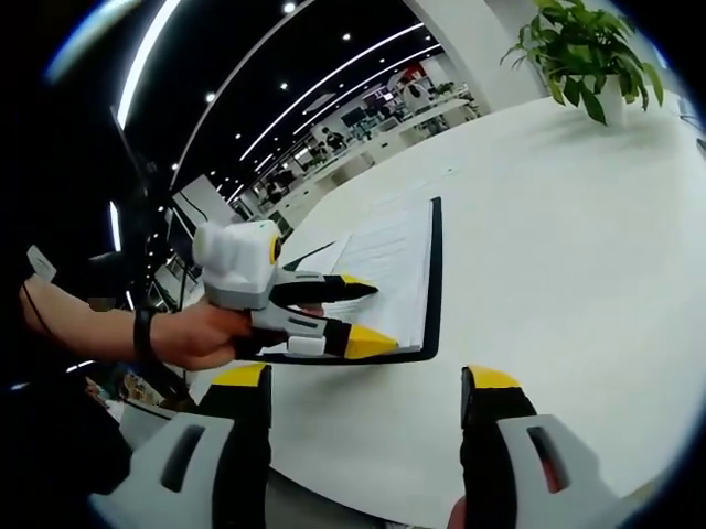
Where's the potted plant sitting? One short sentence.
The potted plant is on the white table.
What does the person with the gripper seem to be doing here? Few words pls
handling papers with a gripper
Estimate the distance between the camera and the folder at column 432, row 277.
26.5 centimetres
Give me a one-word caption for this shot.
Office
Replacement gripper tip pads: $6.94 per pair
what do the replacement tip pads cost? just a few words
$6.94 per pair
